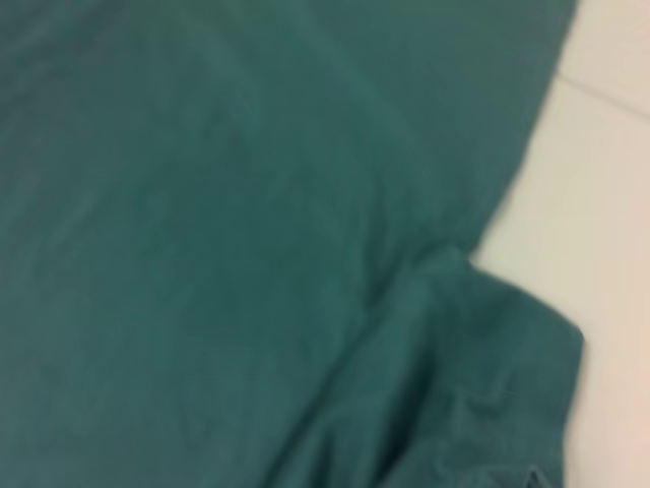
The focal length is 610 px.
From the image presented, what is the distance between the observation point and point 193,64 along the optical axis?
322 millimetres

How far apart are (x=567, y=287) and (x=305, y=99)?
16.1cm

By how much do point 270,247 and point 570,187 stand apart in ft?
0.526

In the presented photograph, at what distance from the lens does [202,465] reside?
0.237 metres

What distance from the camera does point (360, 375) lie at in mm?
255

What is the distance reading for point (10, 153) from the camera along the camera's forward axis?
0.286 meters

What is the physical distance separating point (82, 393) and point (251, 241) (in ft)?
0.304

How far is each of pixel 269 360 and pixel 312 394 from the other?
0.075 feet

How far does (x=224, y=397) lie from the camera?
249 mm

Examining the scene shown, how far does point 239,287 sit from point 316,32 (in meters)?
0.159

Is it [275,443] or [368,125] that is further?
[368,125]

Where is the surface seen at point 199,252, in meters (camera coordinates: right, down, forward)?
(-0.058, 0.003, 0.271)

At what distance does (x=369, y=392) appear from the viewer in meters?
0.251

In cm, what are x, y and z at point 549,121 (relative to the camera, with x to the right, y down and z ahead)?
(11.9, -6.8, 33.8)

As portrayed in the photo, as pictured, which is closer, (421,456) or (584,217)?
(421,456)

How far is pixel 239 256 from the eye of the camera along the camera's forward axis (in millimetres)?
274

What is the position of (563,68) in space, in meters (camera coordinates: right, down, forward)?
(0.132, -0.101, 0.355)

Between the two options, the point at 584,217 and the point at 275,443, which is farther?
the point at 584,217

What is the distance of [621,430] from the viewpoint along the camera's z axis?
269mm

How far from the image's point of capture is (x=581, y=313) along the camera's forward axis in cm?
29.1

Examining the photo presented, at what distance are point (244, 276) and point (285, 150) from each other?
0.071 meters
